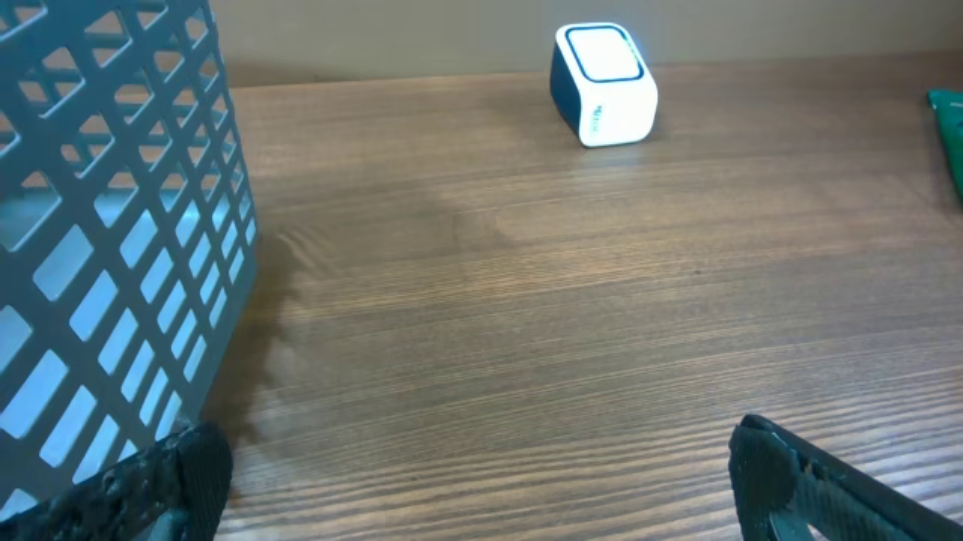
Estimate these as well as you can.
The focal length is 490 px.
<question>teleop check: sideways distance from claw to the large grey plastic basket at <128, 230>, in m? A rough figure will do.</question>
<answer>I'd say 0.14 meters left.</answer>
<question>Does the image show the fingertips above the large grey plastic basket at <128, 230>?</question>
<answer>No.</answer>
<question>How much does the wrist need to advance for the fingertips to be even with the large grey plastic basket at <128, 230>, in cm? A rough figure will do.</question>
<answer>Approx. 11 centimeters.</answer>
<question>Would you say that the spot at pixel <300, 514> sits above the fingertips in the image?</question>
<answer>No.</answer>
